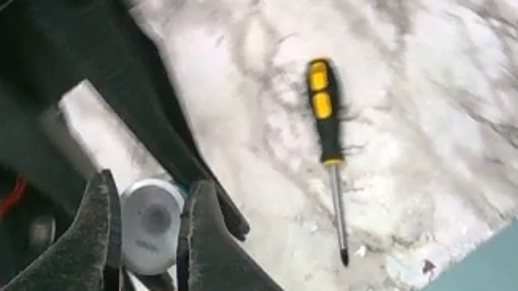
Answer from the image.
(1) what sideways move puts the gripper in line with the yellow-and-black screwdriver? No need to be exact. Spell it out.
Solution: Right: one hundred six millimetres
(2) What is the forward (approach-axis) distance from the jaw tips to the yellow-and-black screwdriver? No need to be exact. Spell it out.
Solution: Two hundred forty-one millimetres
(3) How far left or right should I steer the arm to line up with the white cap? No need to be exact. Spell it out.
Solution: Left: two millimetres
